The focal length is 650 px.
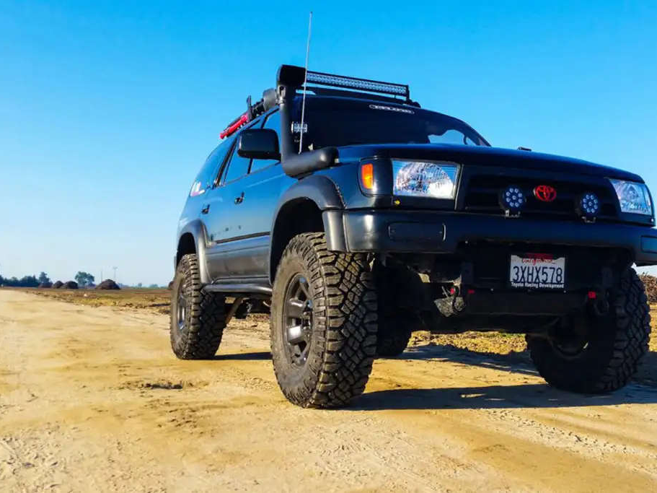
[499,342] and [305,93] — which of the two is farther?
[499,342]

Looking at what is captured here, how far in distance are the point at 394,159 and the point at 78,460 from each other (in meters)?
2.10

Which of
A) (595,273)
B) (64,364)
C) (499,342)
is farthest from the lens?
(499,342)

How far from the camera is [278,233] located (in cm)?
447

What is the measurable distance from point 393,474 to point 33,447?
158cm

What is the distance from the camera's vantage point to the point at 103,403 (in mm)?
3834

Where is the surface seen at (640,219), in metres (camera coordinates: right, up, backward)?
(1.92, 0.16, -3.96)

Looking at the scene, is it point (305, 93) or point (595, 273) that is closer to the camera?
point (595, 273)

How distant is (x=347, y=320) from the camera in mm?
3445

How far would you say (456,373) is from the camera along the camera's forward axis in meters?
5.35

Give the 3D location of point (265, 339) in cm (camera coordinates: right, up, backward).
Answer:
(-86, -126, -875)

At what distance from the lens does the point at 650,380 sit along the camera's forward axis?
5048 millimetres

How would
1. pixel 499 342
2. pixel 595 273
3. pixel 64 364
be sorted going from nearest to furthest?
pixel 595 273
pixel 64 364
pixel 499 342

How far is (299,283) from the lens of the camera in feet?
13.1

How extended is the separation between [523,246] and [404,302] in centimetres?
75

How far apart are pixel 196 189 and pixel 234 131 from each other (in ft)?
2.61

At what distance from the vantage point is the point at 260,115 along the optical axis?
5.88 meters

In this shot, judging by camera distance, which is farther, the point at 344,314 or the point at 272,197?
the point at 272,197

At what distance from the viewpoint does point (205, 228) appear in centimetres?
632

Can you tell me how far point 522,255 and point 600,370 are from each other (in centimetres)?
117

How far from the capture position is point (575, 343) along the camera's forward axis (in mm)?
4411

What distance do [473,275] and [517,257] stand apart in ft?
1.00

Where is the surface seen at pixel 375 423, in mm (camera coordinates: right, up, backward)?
(237, -893, -3268)
